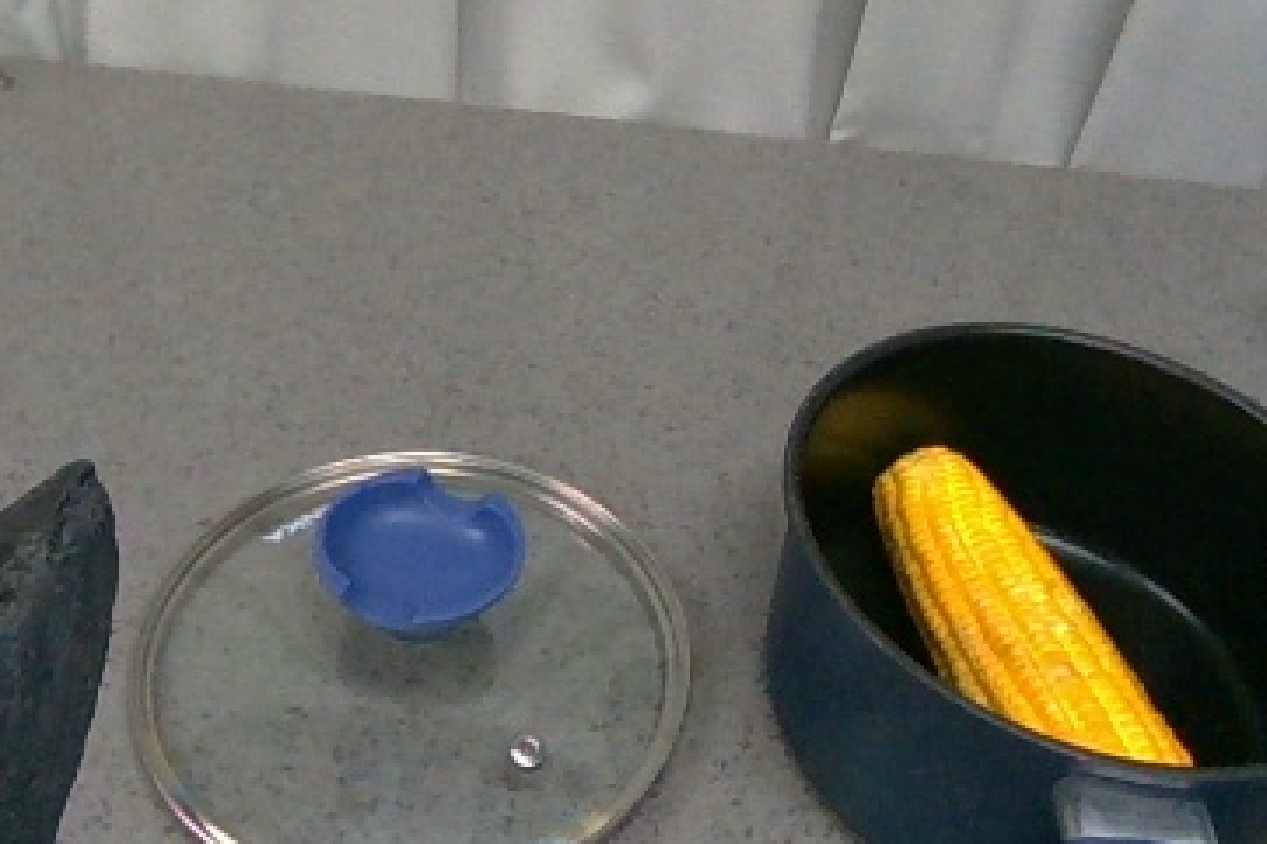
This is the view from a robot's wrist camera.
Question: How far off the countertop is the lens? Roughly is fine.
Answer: about 34 cm

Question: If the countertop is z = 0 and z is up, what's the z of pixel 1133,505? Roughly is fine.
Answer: about 4 cm

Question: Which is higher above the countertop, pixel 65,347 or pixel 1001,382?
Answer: pixel 1001,382

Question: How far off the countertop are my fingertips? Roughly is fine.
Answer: about 27 cm

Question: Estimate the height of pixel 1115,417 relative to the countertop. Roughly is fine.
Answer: about 6 cm

